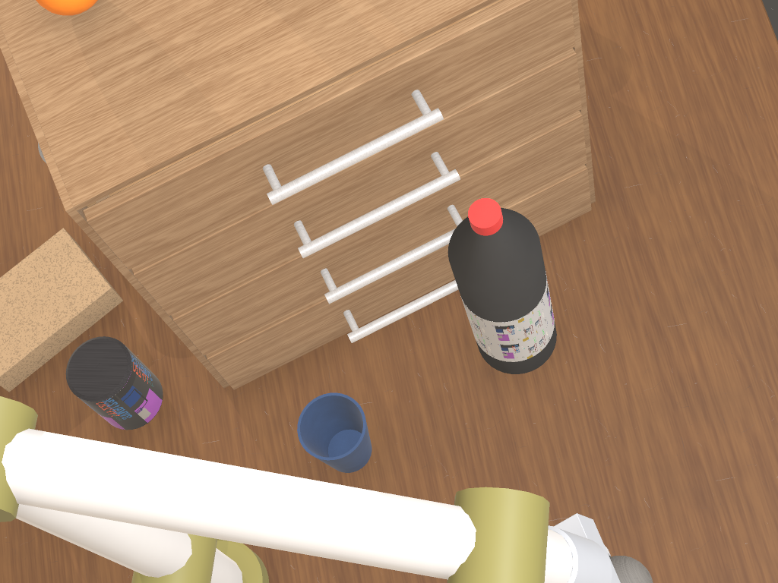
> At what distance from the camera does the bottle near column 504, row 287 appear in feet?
4.2 ft
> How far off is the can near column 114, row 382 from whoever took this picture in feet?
4.7 ft
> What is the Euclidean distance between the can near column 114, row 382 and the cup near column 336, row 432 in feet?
0.8 ft
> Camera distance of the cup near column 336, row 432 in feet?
4.9 ft
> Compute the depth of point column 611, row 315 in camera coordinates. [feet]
4.9 ft
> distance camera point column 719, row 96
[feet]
5.2 ft
